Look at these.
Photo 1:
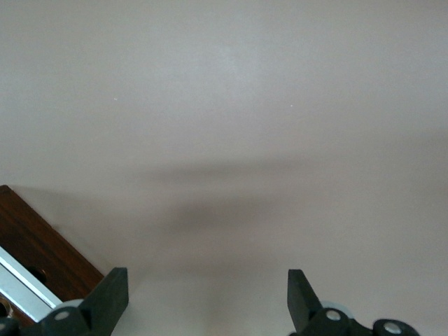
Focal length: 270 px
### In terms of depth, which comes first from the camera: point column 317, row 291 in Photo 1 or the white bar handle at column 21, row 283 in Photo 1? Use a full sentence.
Of point column 317, row 291 in Photo 1 and the white bar handle at column 21, row 283 in Photo 1, the shallower in depth is the white bar handle at column 21, row 283 in Photo 1.

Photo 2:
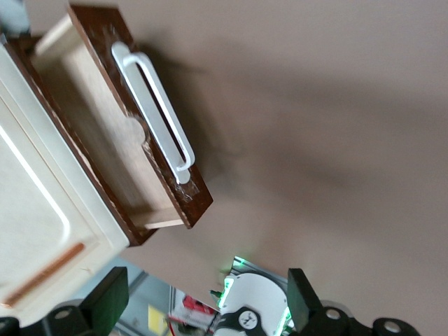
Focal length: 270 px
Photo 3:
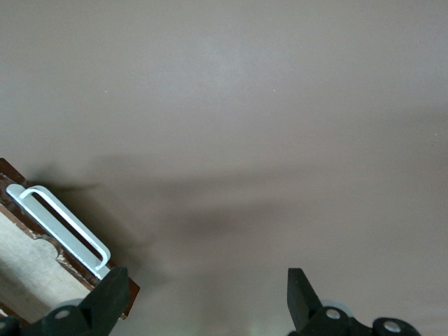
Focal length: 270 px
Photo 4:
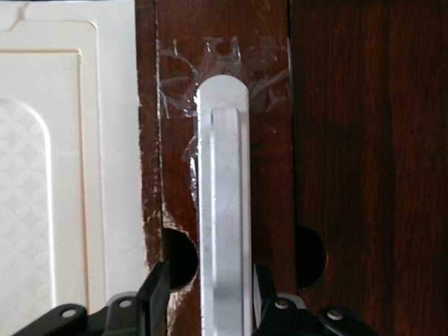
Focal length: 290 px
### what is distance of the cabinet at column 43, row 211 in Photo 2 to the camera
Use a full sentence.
The cabinet at column 43, row 211 in Photo 2 is at a depth of 362 mm.

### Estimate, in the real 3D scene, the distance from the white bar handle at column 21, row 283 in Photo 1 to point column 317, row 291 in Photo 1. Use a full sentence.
As the crow flies, the white bar handle at column 21, row 283 in Photo 1 to point column 317, row 291 in Photo 1 is 571 mm.

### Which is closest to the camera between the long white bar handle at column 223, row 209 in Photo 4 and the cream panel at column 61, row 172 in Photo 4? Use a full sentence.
Of the long white bar handle at column 223, row 209 in Photo 4 and the cream panel at column 61, row 172 in Photo 4, the lower depth value goes to the long white bar handle.

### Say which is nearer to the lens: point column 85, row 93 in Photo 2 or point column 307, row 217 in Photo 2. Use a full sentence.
Comparing point column 85, row 93 in Photo 2 and point column 307, row 217 in Photo 2, the smaller distance from the camera belongs to point column 85, row 93 in Photo 2.

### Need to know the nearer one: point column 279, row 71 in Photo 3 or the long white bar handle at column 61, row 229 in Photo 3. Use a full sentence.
Of point column 279, row 71 in Photo 3 and the long white bar handle at column 61, row 229 in Photo 3, the one in front from the camera's view is the long white bar handle at column 61, row 229 in Photo 3.

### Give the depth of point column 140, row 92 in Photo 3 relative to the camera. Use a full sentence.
The distance between the lens and point column 140, row 92 in Photo 3 is 534 mm.

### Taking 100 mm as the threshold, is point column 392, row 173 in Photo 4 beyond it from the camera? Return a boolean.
True

